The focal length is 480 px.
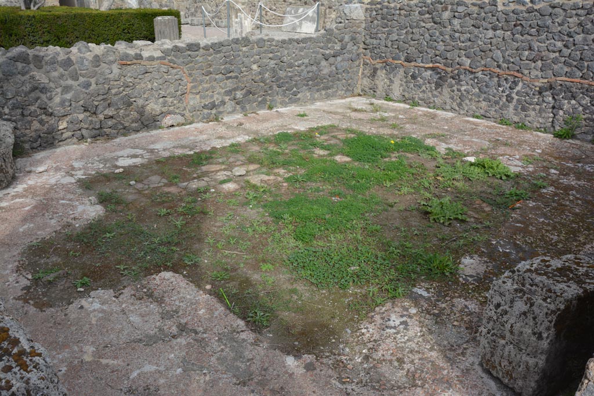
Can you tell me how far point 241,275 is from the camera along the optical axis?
378 centimetres

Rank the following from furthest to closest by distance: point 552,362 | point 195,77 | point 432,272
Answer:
point 195,77
point 432,272
point 552,362

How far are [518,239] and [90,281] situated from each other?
143 inches

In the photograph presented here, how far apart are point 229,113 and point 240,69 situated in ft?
2.57

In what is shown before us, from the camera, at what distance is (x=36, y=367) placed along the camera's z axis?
170 cm

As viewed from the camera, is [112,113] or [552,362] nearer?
[552,362]

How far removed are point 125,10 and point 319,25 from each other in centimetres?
450

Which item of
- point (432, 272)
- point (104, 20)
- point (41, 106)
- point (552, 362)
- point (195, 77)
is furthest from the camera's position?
point (104, 20)

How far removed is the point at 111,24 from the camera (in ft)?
35.2

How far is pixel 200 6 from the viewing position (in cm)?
1977

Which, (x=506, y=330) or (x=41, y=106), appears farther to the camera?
(x=41, y=106)

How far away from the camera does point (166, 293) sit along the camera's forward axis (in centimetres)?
352

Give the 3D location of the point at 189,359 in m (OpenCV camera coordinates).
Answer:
(-0.65, 0.98, 2.90)

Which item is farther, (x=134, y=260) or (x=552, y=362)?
(x=134, y=260)

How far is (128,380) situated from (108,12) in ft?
33.3

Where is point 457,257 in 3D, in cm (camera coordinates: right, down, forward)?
(135, 50, 402)

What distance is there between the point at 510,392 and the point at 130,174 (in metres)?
4.56

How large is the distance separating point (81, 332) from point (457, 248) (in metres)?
3.02

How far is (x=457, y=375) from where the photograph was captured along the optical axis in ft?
9.07

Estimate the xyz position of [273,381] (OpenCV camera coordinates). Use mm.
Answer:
(-135, 1056, 2762)

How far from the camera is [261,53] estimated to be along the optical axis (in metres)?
8.60

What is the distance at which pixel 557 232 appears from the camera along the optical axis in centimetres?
450

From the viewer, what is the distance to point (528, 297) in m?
2.47
